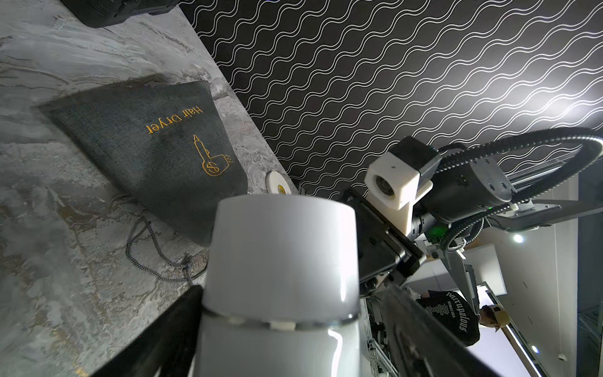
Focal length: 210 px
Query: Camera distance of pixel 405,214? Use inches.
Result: 7.4in
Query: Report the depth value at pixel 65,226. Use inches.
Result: 7.6in
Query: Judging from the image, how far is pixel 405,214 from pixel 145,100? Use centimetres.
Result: 33.1cm
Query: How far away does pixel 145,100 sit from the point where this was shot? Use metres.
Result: 0.275m
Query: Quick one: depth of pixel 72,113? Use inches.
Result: 8.5in
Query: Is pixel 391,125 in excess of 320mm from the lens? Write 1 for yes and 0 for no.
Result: 1
